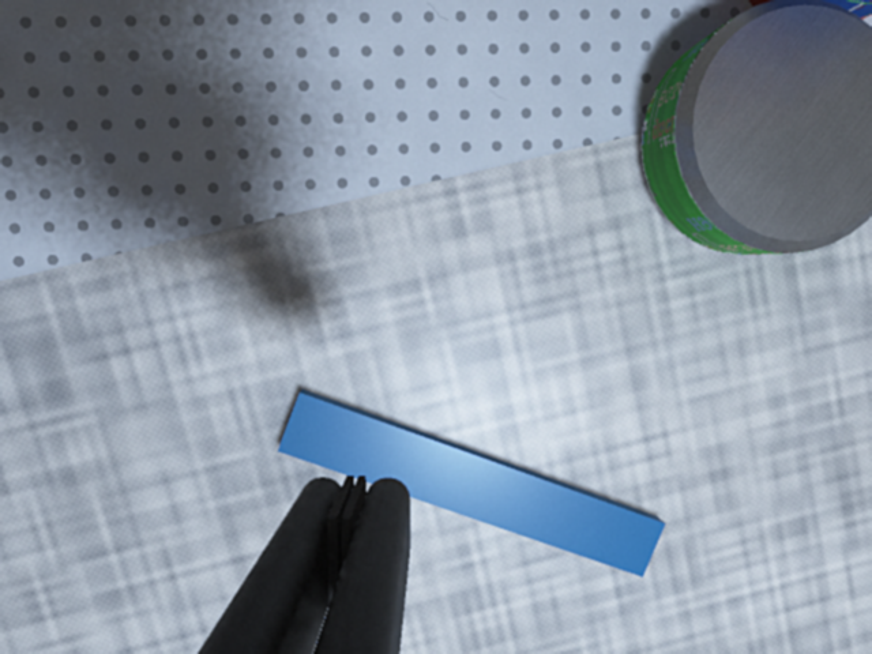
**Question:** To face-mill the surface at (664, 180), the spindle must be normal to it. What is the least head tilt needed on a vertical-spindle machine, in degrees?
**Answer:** 90 degrees.

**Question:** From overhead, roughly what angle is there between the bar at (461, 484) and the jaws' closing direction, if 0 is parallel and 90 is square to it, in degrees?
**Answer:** 21 degrees.

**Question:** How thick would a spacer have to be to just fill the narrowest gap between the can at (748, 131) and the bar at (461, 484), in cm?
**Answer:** 11 centimeters.

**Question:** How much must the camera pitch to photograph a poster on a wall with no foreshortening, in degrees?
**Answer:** 82 degrees.

